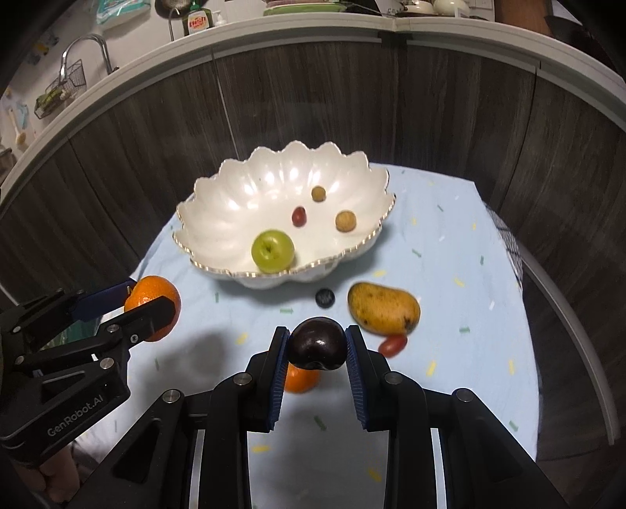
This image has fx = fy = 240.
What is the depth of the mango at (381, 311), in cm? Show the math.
True span ≈ 4.5 cm
Opposite edges: (377, 334), (387, 287)
Apparent span = √((387 - 377)² + (334 - 287)²) = 48 px
Distance = focal length × true span / apparent span = 240 × 4.5 / 48 = 22.5 cm
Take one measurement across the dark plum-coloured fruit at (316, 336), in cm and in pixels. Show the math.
True span ≈ 2.5 cm
Opposite edges: (316, 317), (316, 369)
Apparent span = 369 - 317 = 52 px
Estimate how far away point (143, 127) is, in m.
0.356
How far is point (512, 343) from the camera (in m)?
0.187
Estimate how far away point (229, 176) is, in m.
0.355
